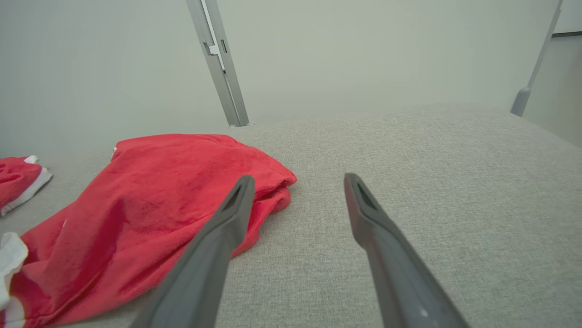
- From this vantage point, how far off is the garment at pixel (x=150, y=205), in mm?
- 184 mm
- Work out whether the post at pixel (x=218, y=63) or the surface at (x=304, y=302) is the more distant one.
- The post at pixel (x=218, y=63)
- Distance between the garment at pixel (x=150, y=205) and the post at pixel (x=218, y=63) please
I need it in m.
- 0.599 m
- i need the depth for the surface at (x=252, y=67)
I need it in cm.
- 67.4 cm
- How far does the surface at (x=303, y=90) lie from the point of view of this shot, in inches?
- 28.0 in
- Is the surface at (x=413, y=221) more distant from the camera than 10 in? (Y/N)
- N
